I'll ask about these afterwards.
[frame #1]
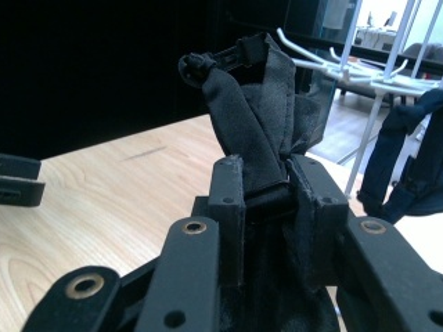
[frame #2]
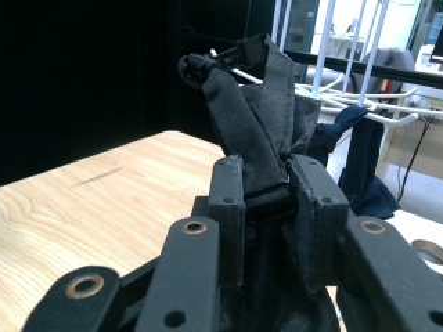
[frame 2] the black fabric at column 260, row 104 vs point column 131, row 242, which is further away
Point column 131, row 242 is further away.
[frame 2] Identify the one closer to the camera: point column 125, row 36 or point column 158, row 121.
Point column 125, row 36 is in front.
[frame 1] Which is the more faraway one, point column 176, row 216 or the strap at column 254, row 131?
Farther: point column 176, row 216
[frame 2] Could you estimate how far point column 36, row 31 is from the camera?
Point column 36, row 31 sits about 101.6 cm away.
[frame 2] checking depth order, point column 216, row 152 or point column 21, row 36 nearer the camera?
Should be point column 216, row 152.
